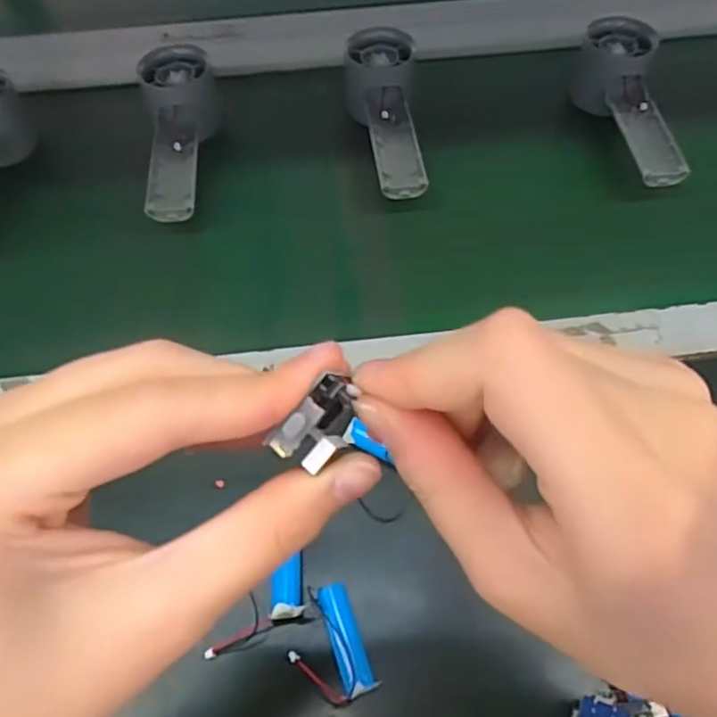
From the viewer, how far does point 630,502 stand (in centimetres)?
11.4

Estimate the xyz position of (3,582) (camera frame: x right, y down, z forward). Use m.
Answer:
(-0.070, 0.044, 0.126)

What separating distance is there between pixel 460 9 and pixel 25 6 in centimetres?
60.7

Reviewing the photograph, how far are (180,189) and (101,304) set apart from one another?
0.10m

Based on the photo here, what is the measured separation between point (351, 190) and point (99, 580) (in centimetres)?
38.7

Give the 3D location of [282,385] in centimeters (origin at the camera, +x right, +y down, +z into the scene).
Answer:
(-1.6, 0.6, 13.8)

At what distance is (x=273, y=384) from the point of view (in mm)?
138

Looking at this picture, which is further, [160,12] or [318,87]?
[160,12]

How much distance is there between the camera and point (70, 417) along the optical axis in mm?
127

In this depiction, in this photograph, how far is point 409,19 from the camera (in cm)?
64.0

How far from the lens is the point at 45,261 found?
0.47 meters

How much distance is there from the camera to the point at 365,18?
0.63 metres

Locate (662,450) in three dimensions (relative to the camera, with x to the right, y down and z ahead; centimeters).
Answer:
(5.7, 1.7, 12.0)

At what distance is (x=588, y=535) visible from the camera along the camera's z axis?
4.65 inches

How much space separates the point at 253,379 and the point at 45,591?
0.06 meters

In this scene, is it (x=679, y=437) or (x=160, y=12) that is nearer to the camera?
(x=679, y=437)

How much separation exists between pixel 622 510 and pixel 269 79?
52.6 centimetres

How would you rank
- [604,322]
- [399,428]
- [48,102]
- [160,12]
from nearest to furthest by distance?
[399,428] → [604,322] → [48,102] → [160,12]

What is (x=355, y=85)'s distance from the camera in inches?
20.21

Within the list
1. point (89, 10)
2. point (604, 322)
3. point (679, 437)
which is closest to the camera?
point (679, 437)

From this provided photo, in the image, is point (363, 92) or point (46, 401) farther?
point (363, 92)

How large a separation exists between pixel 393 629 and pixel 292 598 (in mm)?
53

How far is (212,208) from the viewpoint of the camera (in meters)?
0.49
